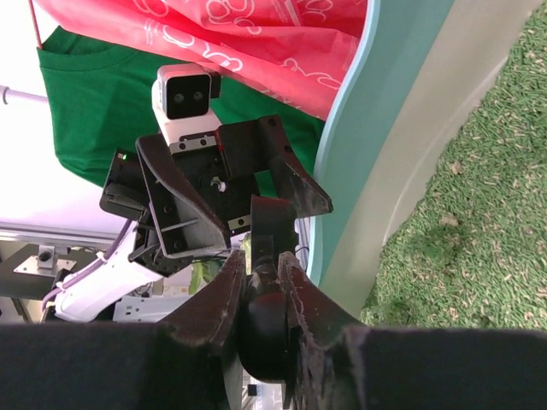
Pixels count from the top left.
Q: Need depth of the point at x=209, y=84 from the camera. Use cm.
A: 32.0 cm
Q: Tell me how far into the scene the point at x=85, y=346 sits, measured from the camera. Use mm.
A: 33 mm
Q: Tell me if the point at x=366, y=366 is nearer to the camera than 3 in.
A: Yes
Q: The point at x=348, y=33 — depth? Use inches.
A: 14.2 in
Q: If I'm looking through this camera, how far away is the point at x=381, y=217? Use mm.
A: 384 mm
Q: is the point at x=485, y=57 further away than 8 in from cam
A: Yes
